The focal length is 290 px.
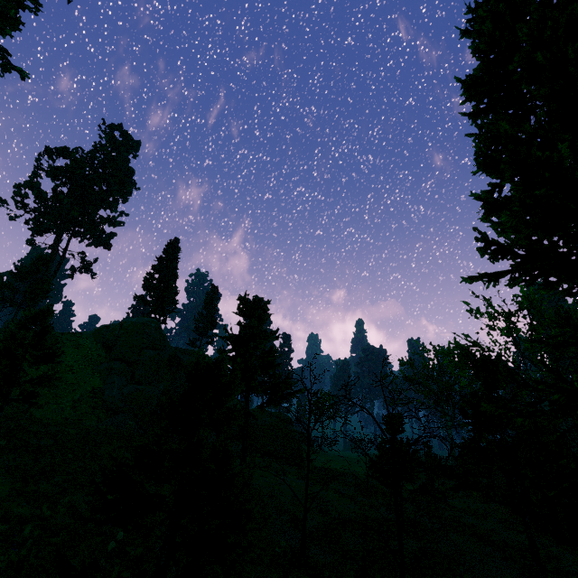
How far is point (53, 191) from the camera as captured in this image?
46562 millimetres

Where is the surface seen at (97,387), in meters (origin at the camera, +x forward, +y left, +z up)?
(24.22, 16.08, -8.29)

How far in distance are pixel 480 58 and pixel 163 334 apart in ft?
101

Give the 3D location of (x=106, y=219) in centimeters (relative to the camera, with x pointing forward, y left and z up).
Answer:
(4825, 3053, 1153)

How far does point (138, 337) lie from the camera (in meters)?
28.3

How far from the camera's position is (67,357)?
1005 inches

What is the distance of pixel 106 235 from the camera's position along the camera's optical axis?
49.1m

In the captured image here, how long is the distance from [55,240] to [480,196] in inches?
2065

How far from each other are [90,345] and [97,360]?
7.75 feet

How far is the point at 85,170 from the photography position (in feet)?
160

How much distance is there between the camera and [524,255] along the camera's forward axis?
9.20 metres

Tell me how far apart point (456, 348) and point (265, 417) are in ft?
72.5

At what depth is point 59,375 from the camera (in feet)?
77.9

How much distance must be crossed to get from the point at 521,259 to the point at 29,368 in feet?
107

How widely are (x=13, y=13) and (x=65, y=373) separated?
27414 mm

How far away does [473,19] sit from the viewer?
556 inches

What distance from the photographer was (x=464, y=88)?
40.9ft

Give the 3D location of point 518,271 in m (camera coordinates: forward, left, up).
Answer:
(9.28, -7.38, 0.57)
